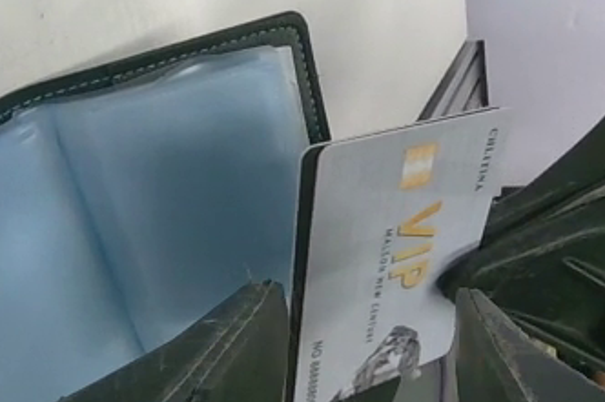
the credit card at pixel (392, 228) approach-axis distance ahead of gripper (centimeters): 2.5
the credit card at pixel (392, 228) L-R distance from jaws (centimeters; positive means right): 0.5
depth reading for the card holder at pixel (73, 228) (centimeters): 19.0
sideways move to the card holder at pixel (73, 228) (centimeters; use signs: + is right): -8.1
